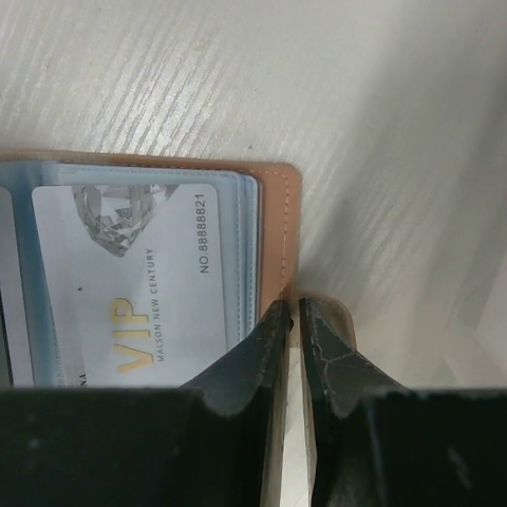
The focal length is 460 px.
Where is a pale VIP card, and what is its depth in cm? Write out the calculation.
Location: (129, 235)
Opposite edges: (48, 289), (221, 280)
Apparent size = sqrt((221 - 48)^2 + (289 - 280)^2) = 173 px
Actual size: about 5.3 cm
Depth = focal length * actual size / apparent size = 460 * 5.3 / 173 = 14.1 cm
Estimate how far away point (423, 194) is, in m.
0.143
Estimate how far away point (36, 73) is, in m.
0.132
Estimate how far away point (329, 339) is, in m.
0.104
